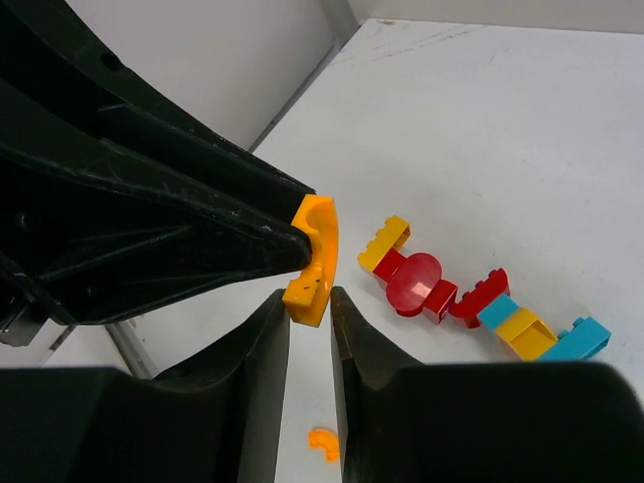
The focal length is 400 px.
* **the point at <574, 298> compared to the point at <374, 367>, nearer:** The point at <374, 367>.
* **excess range of the point at <614, 179> relative to the point at <16, 134>:** 30.5 cm.
* **closest to lens, the point at <458, 102> or the point at <364, 294>:** The point at <364, 294>.
* **the point at <8, 260> depth from viewpoint:** 11.1 cm.
